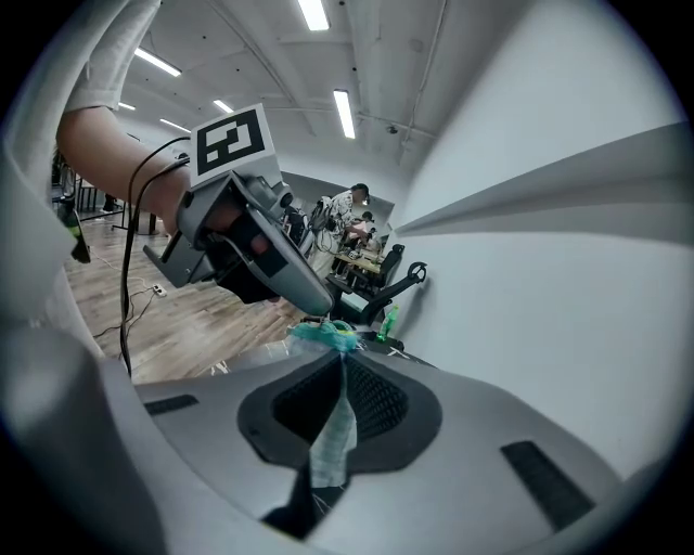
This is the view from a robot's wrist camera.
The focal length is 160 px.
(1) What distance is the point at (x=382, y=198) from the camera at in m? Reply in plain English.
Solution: It's roughly 3.58 meters from the lens.
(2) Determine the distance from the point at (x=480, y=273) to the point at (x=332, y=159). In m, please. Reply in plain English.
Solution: About 4.10 meters, straight-line.
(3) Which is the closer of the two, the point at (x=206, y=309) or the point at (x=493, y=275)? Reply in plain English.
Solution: The point at (x=493, y=275) is closer.
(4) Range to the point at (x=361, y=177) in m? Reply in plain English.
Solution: Somewhere near 3.54 meters.
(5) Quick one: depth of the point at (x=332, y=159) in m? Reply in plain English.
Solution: The point at (x=332, y=159) sits about 3.55 meters away.
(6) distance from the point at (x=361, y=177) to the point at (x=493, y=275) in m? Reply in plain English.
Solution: roughly 3.73 meters
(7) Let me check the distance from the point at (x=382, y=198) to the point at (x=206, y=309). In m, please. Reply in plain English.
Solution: Roughly 3.80 meters in a straight line.
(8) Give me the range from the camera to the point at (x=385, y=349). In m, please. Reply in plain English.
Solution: The depth is 0.50 meters.
